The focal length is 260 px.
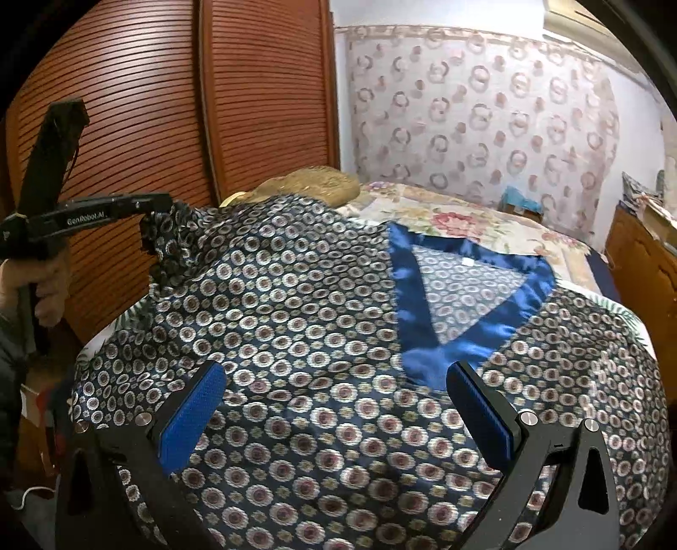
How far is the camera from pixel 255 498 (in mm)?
145

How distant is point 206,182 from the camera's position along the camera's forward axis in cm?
76.1

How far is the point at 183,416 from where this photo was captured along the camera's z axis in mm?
73

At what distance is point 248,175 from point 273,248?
2.448 feet

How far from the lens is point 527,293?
314 millimetres

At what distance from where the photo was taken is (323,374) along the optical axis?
0.808 feet

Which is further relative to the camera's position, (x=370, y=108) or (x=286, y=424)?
(x=370, y=108)

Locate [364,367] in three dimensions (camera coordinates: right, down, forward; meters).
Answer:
(0.029, 0.074, 0.250)

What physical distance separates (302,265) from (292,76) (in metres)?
1.05

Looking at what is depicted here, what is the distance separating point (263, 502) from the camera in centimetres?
14.3

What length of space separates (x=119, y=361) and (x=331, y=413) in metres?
0.24

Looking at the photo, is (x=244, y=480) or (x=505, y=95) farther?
(x=505, y=95)

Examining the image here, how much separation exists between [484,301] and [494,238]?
906 mm

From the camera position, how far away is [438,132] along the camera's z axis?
5.610 ft

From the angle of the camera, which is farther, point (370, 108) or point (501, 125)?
point (370, 108)

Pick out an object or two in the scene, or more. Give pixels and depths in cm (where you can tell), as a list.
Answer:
- sleeve fabric (178, 237)
- bright blue V-neck band (465, 304)
- louvred wooden doors (169, 105): 52.6 cm
- tan garment (313, 182): 52.8 cm
- floral cover (457, 220): 115.8 cm

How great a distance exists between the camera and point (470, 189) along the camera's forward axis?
1824 millimetres

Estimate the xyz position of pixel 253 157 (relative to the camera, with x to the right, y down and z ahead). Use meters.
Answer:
(-0.318, -0.524, 0.924)
